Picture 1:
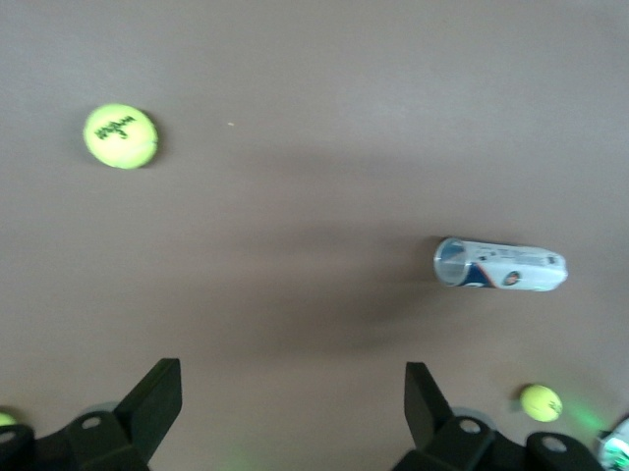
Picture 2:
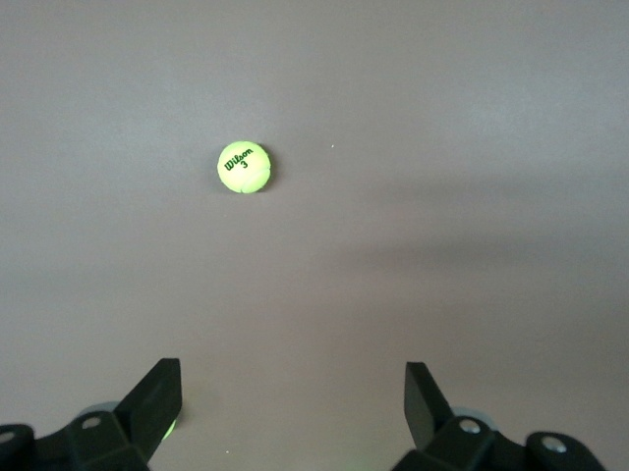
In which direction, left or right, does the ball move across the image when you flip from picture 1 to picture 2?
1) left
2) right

2

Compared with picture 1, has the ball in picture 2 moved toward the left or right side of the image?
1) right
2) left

1

